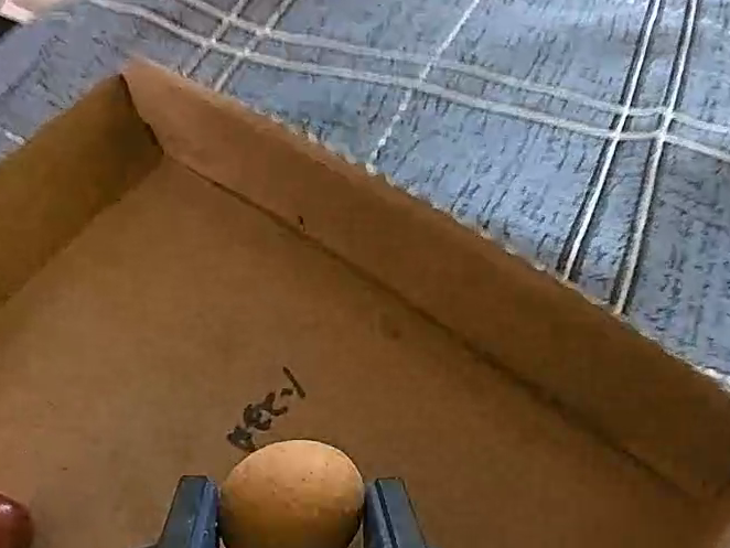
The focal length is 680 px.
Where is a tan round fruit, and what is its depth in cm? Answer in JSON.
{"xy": [291, 506], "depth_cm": 11.1}
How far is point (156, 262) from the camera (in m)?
0.197
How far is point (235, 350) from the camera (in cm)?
17.4
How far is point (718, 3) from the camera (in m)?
0.210
